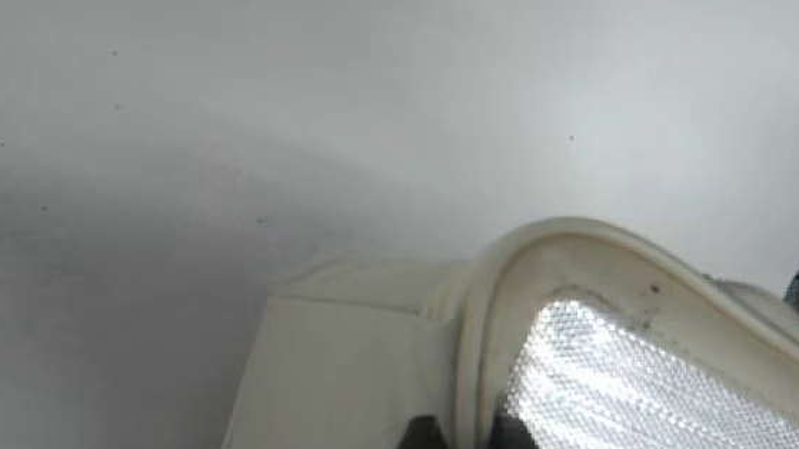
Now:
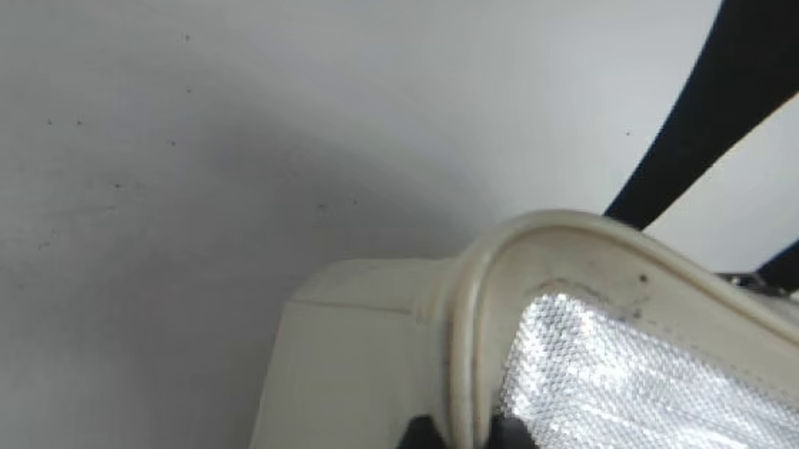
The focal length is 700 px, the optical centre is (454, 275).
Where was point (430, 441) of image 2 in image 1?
on the gripper
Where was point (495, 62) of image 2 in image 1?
[445, 61]
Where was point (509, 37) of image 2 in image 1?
[459, 36]
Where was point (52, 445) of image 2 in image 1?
out of view
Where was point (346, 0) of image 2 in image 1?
[291, 0]
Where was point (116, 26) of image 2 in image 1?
[52, 29]
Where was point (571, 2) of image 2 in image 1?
out of view
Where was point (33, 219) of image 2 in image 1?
out of view
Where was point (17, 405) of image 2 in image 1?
out of view
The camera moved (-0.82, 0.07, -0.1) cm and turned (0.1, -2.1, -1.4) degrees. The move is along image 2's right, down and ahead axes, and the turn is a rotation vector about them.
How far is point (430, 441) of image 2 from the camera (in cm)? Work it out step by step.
In image 1: it moves with the camera, so can't triangulate
Depth ≈ 10.5 cm
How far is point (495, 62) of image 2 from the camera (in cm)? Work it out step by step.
In image 1: (445, 61)
Lens distortion: small
With the camera's turn undone = (445, 61) rotated by (-0.1, 2.1, 1.4) degrees = (476, 62)
Parallax in x = 476 - 495 = -19 px
Pixels from centre = 476 - 454 = 22 px
Depth = (focal length * move right - pixels from centre * move ahead) / parallax = (700 * (-0.82) - 22 * (-0.1)) / (-19) = (-574 - (-2.2)) / (-19) = -571.8 / (-19) = 30.1 cm
